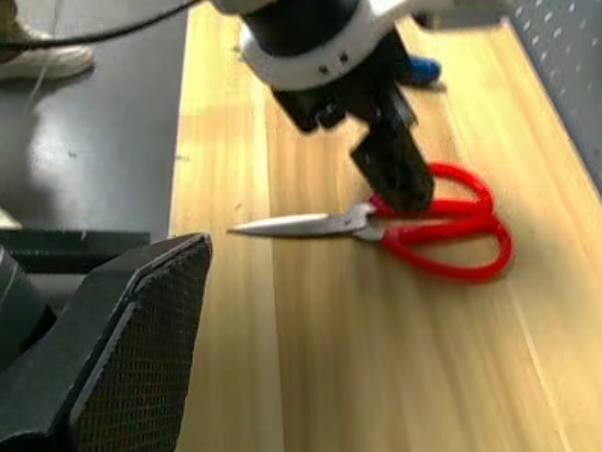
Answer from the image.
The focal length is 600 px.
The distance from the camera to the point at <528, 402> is 290 mm.
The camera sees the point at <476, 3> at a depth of 253 mm.
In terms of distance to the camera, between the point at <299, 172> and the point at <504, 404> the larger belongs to the point at <299, 172>.
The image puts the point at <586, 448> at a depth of 280 mm.
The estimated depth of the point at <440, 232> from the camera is 345 mm.
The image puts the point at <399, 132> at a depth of 283 mm.
